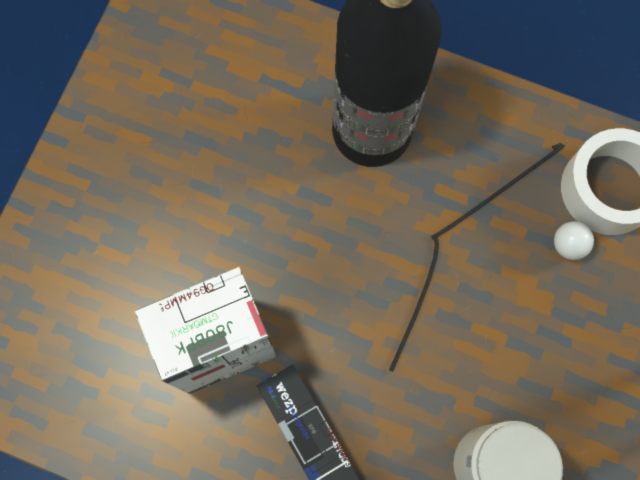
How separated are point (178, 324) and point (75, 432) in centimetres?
22.5

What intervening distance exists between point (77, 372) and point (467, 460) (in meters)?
0.400

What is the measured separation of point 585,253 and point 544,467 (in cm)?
24.7

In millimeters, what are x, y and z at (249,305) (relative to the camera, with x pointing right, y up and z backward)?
(-60, -56, -747)

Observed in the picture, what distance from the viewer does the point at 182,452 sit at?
0.879 m

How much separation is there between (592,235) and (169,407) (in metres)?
0.466

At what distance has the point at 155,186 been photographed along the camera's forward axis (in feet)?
3.101

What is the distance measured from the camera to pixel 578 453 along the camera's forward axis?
880mm

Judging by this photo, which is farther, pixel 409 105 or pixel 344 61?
pixel 409 105

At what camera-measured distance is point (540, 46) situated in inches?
68.49

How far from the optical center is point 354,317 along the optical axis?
912mm

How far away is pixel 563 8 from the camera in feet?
5.773

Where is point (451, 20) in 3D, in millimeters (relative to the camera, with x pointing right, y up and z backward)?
(262, 438, -1752)

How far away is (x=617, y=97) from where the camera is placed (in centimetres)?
171.4

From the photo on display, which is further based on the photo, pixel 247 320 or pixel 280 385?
pixel 280 385

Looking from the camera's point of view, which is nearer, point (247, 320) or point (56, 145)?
point (247, 320)

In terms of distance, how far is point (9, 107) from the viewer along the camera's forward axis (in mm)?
1705

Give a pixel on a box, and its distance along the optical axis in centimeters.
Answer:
(205, 333), 74.1 centimeters
